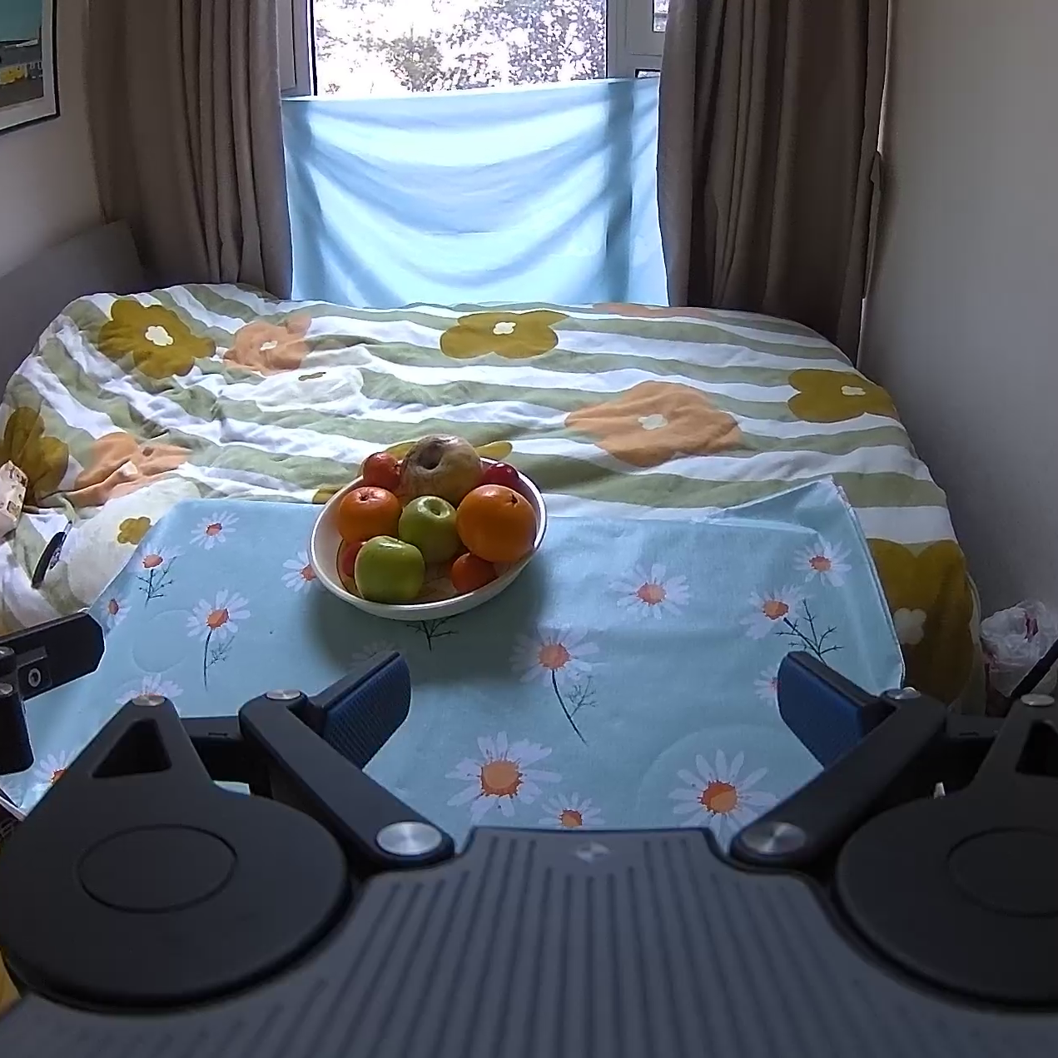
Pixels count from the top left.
Query: what depth is the flowered duvet located at (x=145, y=404) at
Result: Around 41.6 inches.
Query: 3.8 inches of clearance, enough for the orange located at (x=496, y=520)? Answer yes or no.
Result: Yes
Query: Identify whichever of the orange located at (x=496, y=520) and the plastic bag located at (x=1019, y=637) lies farther from the camera.
Result: Probably the plastic bag.
